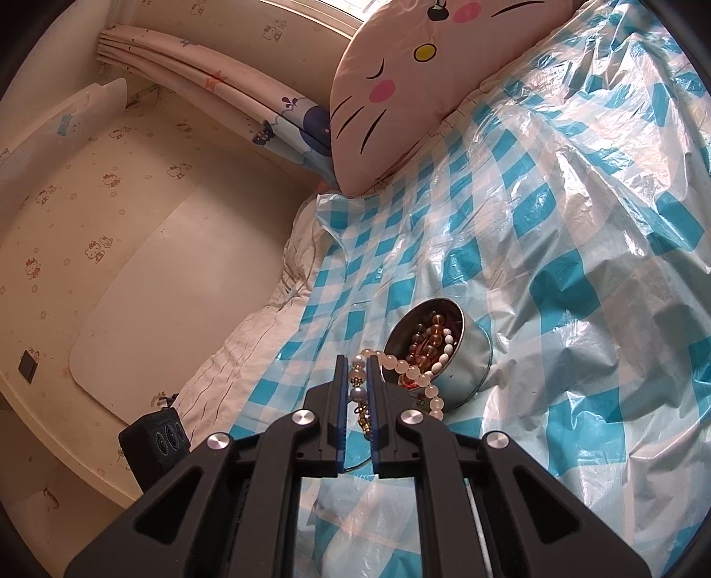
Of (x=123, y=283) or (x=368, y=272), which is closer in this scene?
(x=368, y=272)

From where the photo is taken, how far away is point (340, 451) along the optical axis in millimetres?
72

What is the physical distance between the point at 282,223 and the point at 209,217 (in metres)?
0.337

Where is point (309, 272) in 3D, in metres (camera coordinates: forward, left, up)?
(0.814, 0.144, 0.077)

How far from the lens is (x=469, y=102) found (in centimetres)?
56.4

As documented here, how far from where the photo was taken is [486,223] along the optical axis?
0.297 metres

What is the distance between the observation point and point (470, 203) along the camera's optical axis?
1.181 ft

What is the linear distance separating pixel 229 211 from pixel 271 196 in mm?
236

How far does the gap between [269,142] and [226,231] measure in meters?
0.401

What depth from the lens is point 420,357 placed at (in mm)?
248

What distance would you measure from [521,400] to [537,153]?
0.294 m

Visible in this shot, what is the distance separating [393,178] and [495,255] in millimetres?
665

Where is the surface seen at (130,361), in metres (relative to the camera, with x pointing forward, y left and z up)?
(0.637, 0.731, -0.203)

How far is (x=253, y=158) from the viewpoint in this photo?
1230mm

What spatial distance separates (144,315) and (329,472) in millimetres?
962

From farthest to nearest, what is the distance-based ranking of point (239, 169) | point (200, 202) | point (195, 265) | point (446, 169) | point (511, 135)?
point (239, 169) > point (200, 202) > point (195, 265) > point (446, 169) > point (511, 135)

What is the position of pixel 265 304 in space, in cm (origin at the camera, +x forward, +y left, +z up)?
(98.2, 34.5, -2.3)

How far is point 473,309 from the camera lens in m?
0.263

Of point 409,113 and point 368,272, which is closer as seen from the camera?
point 368,272

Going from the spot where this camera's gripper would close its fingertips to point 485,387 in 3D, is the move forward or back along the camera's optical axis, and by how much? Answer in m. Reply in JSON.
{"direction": "forward", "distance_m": 0.072}

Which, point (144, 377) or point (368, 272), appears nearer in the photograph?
point (368, 272)

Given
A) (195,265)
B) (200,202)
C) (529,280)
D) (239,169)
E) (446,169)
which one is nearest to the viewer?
(529,280)

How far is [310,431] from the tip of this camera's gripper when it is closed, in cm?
5.6

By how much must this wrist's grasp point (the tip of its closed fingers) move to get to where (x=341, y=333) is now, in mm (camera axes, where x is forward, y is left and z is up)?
(358, 31, -26)

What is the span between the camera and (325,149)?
94.4 centimetres

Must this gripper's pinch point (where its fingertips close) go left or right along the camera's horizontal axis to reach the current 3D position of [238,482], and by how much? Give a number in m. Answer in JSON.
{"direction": "left", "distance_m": 0.036}

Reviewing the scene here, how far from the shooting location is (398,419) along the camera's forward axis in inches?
3.04
